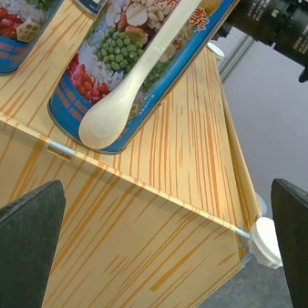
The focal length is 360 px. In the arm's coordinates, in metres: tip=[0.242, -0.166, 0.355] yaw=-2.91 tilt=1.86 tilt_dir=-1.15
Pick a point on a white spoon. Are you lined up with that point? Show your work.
White spoon: at (110, 115)
Spot straight below the gripper: (110, 261)
Gap right in the image ≈ -0.028 m
Gap up in the image ≈ 0.067 m
Image right, in the arm's axes = (cos(yaw), sin(yaw)) = (cos(-2.91), sin(-2.91)) = (-0.973, -0.230)
Image up, in the arm's axes = (-sin(yaw), cos(yaw)) = (0.230, -0.973)
Move = gap right · image right + gap up · image up = -0.028 · (-0.973, -0.230) + 0.067 · (0.230, -0.973) = (0.043, -0.059) m
New position = tip + move = (0.242, -0.166) + (0.043, -0.059) = (0.285, -0.225) m
Distance to move = √(0.043² + (-0.059)²) = 0.073 m
Lined up (within 0.02 m)? 0.073 ≥ 0.02, so no
